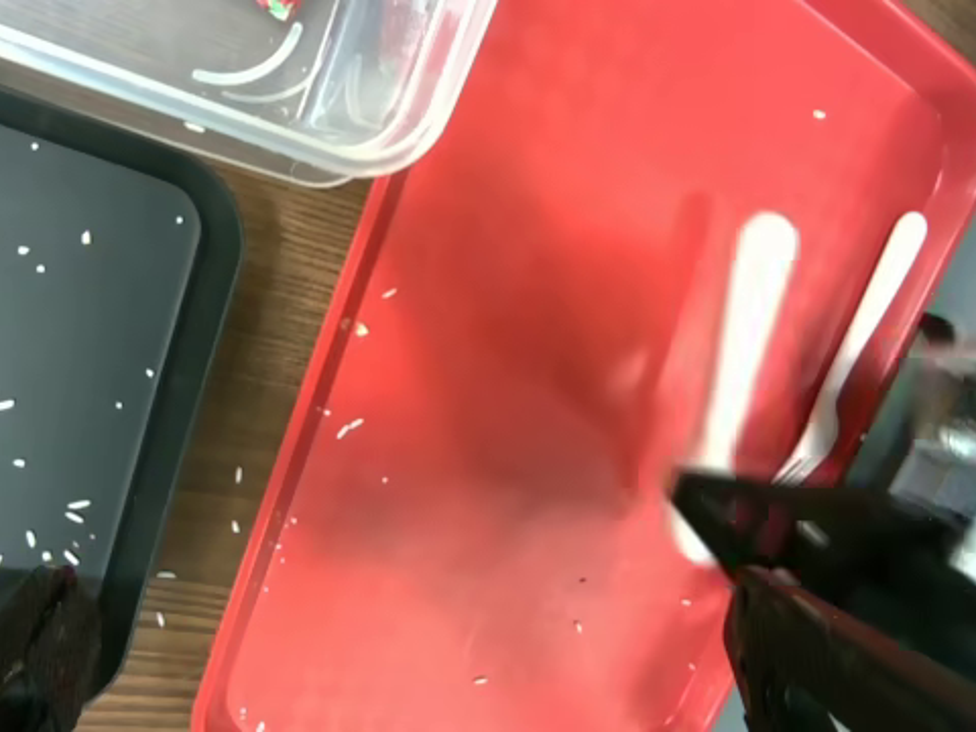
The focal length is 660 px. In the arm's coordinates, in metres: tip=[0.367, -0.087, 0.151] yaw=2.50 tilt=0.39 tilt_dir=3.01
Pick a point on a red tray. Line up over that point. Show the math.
Red tray: pixel (533, 511)
Where the gripper would land: (259, 346)
Error right in the image ≈ 0.121 m
Error up in the image ≈ -0.087 m
Image right, in the arm's axes = (cos(yaw), sin(yaw)) = (cos(2.50), sin(2.50)) = (-0.801, 0.598)
Image up, in the arm's axes = (-sin(yaw), cos(yaw)) = (-0.598, -0.801)
Move = error right × image right + error up × image up = 0.121 × (-0.801, 0.598) + (-0.087) × (-0.598, -0.801) = (-0.045, 0.142) m
Target = tip + move = (0.367, -0.087) + (-0.045, 0.142) = (0.322, 0.055) m
Length of the move = √((-0.045)² + 0.142²) = 0.149 m
Lined up before moving (within 0.02 m)? 0.149 ≥ 0.02, so no
